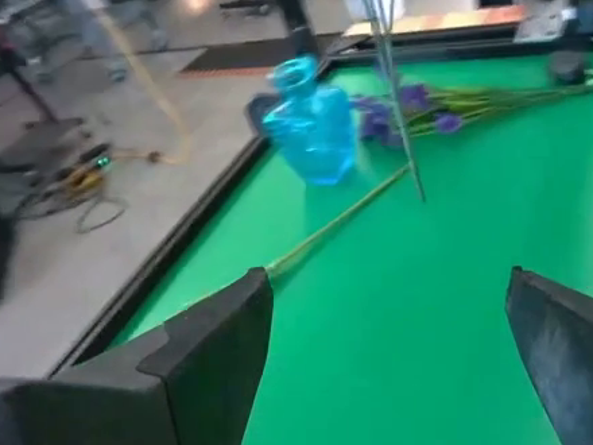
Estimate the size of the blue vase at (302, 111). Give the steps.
Actual size ≈ 13.0 cm
Endpoints: (271, 78), (352, 166)
Size in pixels = √((352 − 271)² + (166 − 78)²) = 120 px
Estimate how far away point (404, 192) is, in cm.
43.7
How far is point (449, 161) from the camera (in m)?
0.45
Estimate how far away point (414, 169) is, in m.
0.45
